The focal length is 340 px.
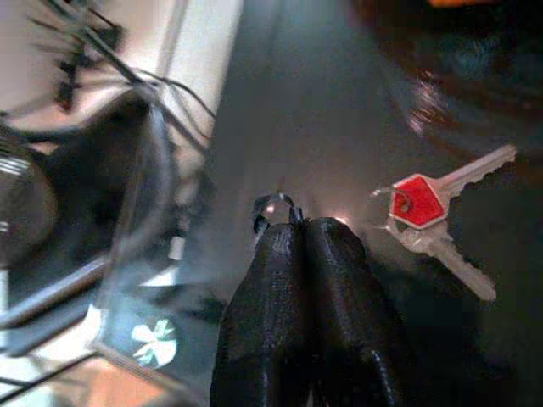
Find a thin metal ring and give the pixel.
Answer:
(273, 208)

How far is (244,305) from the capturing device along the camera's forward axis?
6.5cm

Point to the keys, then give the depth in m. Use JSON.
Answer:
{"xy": [440, 226], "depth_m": 0.138}

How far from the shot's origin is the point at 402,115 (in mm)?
163

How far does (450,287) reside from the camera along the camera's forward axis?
0.443 feet

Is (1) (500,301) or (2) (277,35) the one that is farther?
(2) (277,35)

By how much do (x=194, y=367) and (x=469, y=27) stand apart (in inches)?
8.52

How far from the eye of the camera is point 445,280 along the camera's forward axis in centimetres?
13.7

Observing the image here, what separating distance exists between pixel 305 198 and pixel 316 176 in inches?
0.51

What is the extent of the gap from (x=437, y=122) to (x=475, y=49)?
3.7 cm

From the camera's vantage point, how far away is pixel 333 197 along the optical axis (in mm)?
170

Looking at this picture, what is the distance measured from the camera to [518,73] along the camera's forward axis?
0.143 meters

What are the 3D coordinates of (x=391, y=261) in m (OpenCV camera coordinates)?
(0.052, 0.027, 0.148)

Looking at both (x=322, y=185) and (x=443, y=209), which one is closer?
(x=443, y=209)

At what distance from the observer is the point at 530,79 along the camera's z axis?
0.141m

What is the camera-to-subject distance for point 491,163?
0.138 meters

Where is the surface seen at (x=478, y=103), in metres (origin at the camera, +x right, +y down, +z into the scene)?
(0.090, -0.041, 0.148)

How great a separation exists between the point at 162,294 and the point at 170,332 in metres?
0.023

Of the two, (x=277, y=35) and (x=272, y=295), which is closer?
(x=272, y=295)
